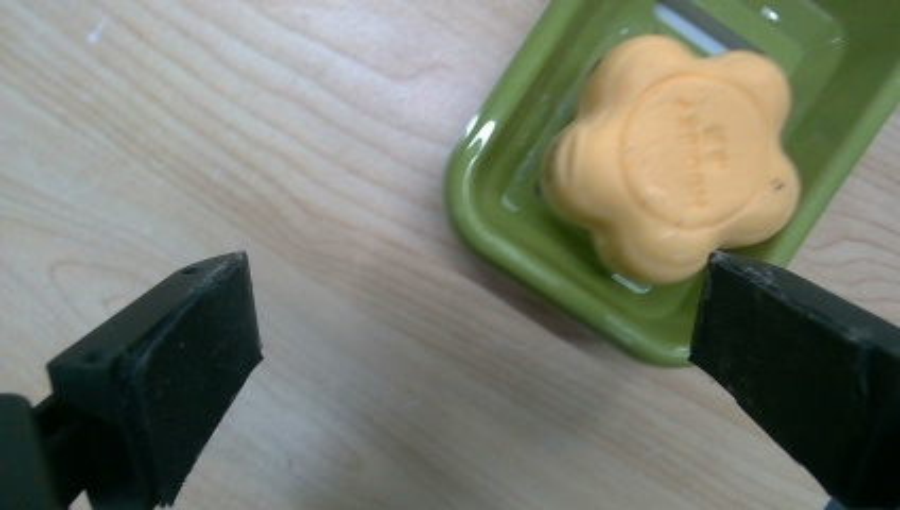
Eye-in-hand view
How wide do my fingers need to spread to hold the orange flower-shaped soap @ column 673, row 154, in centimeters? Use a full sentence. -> The physical width of the orange flower-shaped soap @ column 673, row 154 comes out to 6.3 centimeters.
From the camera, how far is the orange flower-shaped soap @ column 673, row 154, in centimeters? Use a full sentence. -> The camera sees the orange flower-shaped soap @ column 673, row 154 at a depth of 11.2 centimeters.
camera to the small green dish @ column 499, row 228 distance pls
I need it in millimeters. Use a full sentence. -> The small green dish @ column 499, row 228 lies at roughly 123 millimeters from the camera.
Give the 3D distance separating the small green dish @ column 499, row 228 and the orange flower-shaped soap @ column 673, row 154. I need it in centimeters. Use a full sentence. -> The vector from the small green dish @ column 499, row 228 to the orange flower-shaped soap @ column 673, row 154 has a length of 4.6 centimeters.
